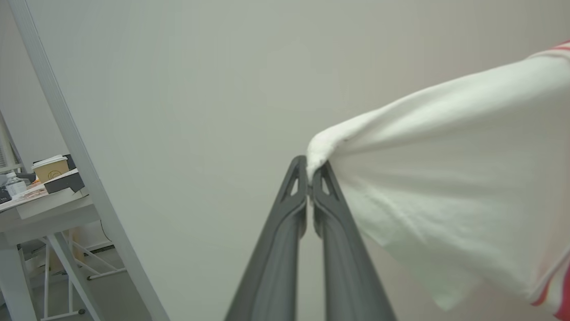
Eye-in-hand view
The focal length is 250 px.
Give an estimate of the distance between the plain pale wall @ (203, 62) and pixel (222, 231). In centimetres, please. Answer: 24.2
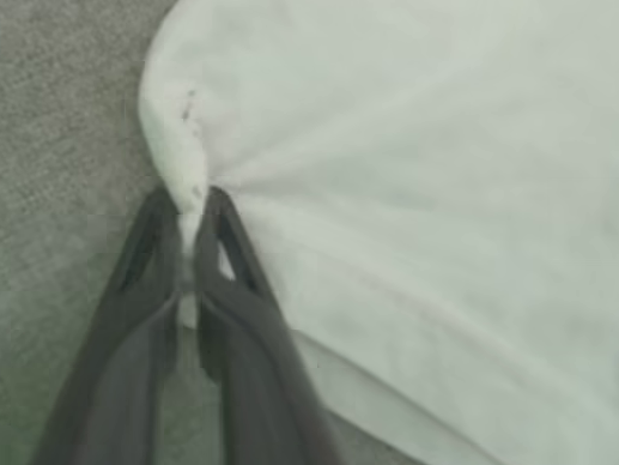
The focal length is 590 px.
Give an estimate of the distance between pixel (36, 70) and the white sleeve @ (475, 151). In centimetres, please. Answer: 7.6
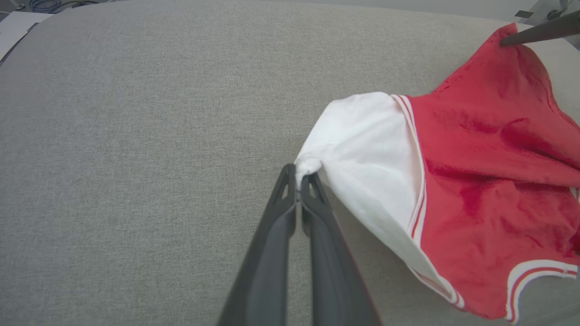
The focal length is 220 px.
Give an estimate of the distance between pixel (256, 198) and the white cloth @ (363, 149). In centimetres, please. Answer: 10.4
